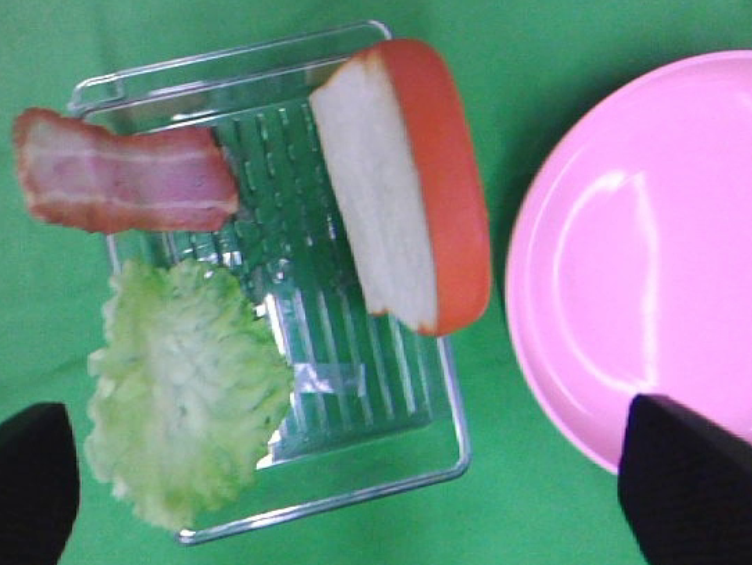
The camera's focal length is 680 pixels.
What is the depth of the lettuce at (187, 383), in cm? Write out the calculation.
Actual size ≈ 11.9 cm
Opposite edges: (149, 522), (220, 266)
Size in the image = √((220 − 149)² + (522 − 266)²) = 266 px
Distance from the camera = focal length × actual size / size in the image = 680 × 11.9 / 266 = 30.4 cm
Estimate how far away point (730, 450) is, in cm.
9.6
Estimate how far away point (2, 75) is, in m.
0.321
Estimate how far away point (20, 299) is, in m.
0.330
